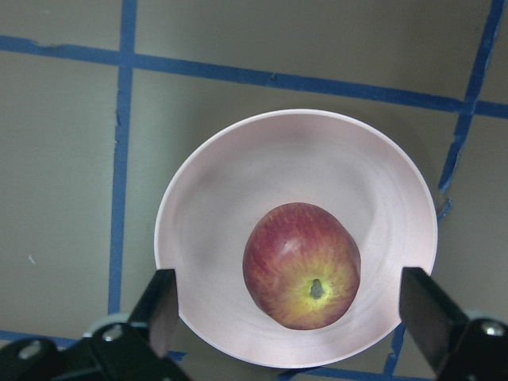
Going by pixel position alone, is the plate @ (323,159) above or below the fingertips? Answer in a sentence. In the image, the plate @ (323,159) is above the fingertips.
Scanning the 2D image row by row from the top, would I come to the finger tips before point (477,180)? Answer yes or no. No.
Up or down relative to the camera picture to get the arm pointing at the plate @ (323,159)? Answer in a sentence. The gripper, to aim squarely at the plate @ (323,159), must move in the image up.
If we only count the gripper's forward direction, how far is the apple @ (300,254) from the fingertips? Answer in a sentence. Moving straight along its axis, the tool tip reaches the level of the apple @ (300,254) after 2.0 inches.
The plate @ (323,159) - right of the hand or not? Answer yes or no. yes
